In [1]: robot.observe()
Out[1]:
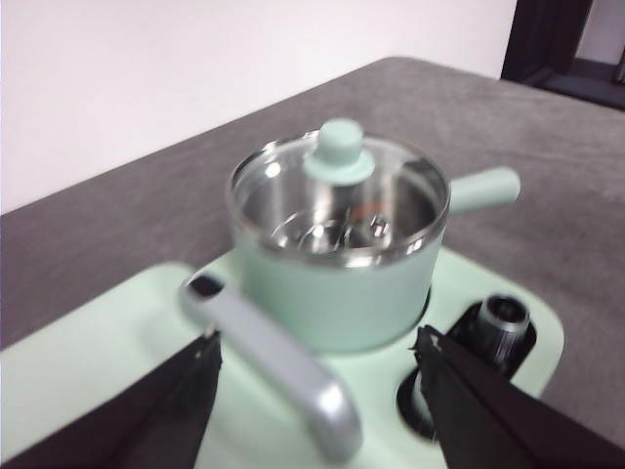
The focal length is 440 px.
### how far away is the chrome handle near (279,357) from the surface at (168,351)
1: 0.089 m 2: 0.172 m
1

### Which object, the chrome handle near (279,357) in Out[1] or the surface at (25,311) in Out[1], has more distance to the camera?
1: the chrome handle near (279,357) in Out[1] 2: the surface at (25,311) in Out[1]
2

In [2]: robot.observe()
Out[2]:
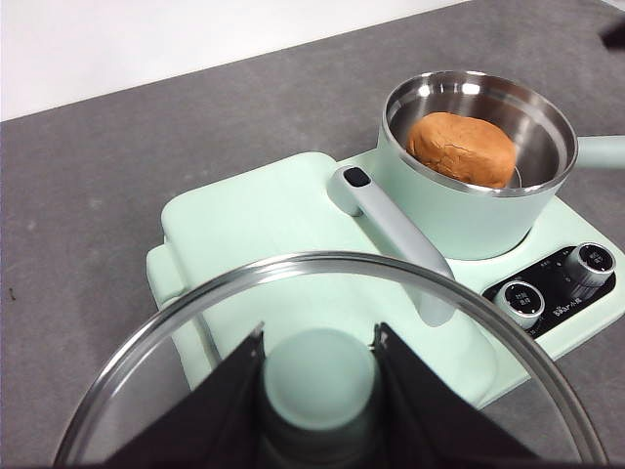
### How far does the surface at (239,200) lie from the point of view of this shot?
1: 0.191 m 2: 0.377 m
2

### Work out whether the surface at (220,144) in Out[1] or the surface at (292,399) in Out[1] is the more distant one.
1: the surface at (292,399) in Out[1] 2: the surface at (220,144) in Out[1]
2

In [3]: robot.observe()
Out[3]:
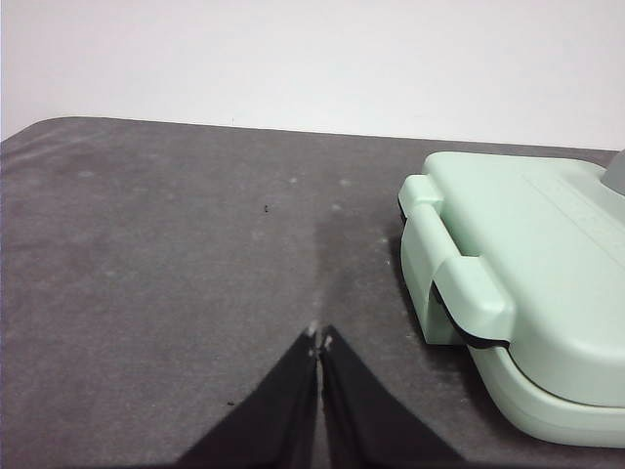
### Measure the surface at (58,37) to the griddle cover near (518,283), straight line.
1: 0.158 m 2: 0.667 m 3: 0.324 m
2

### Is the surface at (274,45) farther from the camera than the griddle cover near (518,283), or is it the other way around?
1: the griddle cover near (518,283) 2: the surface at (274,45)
2

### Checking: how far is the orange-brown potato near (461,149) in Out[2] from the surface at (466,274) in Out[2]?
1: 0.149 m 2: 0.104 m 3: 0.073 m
2

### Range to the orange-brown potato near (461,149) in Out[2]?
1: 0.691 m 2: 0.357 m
2

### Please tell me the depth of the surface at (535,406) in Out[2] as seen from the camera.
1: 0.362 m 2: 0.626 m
1

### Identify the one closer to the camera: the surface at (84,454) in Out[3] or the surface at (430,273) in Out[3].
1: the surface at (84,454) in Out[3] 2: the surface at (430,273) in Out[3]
1

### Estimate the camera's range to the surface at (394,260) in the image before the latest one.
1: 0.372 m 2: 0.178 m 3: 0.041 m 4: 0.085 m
2

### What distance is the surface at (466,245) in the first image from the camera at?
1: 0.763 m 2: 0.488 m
2

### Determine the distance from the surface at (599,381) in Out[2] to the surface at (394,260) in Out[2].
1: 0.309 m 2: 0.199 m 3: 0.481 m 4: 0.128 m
1

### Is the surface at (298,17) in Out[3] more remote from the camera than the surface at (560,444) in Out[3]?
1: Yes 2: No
1

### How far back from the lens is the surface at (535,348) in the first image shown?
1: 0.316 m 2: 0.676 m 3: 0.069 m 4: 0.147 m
1

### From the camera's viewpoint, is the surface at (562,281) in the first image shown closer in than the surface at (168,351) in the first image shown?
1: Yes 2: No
2

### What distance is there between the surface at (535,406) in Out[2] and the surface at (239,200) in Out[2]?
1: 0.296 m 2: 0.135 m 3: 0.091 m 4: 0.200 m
1

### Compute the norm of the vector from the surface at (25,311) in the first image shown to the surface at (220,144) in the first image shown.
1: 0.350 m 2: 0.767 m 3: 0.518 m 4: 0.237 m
1

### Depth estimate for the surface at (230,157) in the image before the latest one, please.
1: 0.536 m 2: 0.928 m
1

